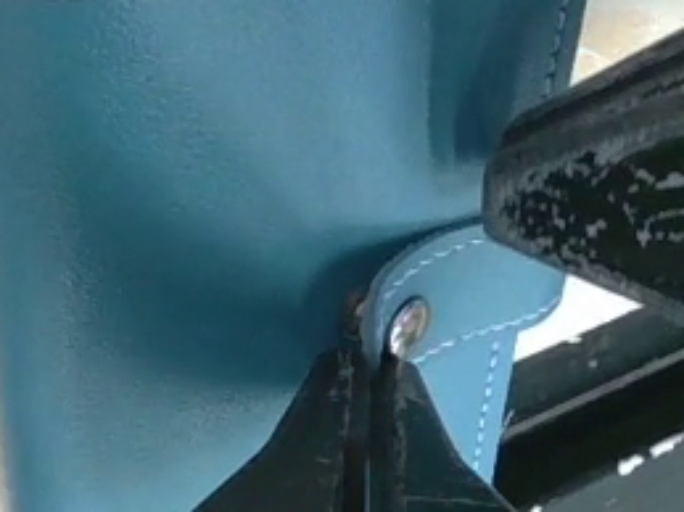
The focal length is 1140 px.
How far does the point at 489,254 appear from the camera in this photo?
0.482 feet

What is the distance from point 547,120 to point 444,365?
4.2 centimetres

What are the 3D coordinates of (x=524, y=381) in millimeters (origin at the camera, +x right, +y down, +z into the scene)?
(33, 22, 204)

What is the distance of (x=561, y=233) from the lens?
130 mm

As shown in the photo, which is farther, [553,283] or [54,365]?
[553,283]

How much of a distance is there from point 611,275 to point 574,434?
9.7 cm

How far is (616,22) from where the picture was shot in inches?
6.45

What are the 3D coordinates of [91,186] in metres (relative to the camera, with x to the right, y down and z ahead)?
(-0.026, -0.007, 0.117)

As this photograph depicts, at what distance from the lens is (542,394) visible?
0.690ft

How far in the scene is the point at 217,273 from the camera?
13.1 cm

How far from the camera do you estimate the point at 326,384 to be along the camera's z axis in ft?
0.425

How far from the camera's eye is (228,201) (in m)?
0.126

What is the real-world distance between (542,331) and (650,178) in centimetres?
7.9

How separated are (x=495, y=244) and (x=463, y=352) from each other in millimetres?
18

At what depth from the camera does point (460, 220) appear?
0.145 m

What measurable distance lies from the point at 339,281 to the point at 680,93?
0.048 metres

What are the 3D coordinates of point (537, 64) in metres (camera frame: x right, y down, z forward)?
(0.023, -0.023, 0.136)

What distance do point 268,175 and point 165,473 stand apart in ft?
0.143

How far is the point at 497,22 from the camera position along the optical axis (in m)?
0.130
